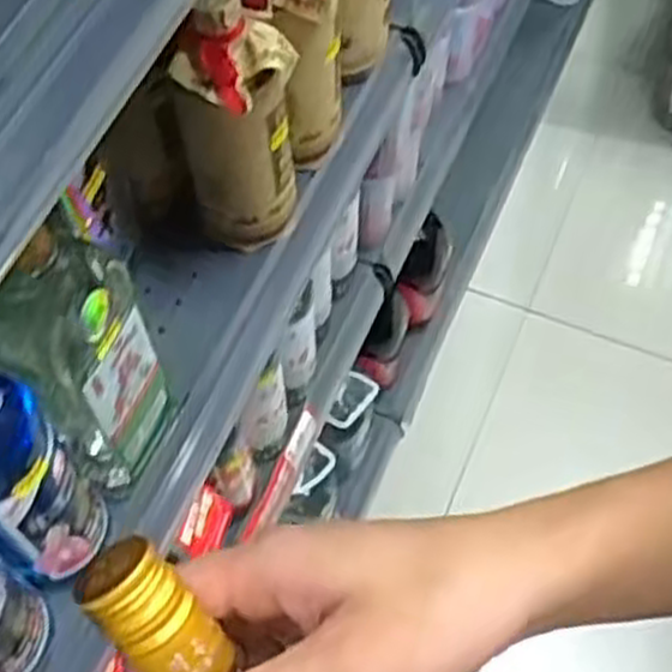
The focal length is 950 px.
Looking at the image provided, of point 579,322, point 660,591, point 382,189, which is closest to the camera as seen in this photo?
point 660,591

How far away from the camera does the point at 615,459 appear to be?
163.2cm

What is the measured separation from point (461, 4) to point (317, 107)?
485mm

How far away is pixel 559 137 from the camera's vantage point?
1788 mm

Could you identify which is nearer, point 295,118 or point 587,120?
point 295,118

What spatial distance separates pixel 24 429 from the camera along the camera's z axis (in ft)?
1.49

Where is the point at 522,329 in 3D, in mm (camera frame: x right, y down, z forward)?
(297, -10, 1551)

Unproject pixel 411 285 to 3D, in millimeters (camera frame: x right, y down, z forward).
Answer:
(98, -67, 1275)

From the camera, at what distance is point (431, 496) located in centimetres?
165.7

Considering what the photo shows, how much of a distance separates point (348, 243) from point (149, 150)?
1.113 ft

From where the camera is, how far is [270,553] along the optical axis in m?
0.30

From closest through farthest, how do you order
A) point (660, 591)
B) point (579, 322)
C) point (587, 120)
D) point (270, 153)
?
point (660, 591) < point (270, 153) < point (579, 322) < point (587, 120)

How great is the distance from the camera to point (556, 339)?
5.073ft

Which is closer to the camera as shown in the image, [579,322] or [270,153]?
[270,153]

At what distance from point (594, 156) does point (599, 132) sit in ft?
0.14

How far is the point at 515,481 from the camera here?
1656 millimetres

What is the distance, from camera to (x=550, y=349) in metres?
1.56

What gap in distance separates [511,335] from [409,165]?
0.62 m

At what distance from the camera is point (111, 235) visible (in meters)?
0.60

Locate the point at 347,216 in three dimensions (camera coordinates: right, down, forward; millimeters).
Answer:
(10, -114, 921)

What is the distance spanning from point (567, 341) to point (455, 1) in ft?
2.17

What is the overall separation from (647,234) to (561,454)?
46.0cm

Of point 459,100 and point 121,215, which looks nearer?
point 121,215
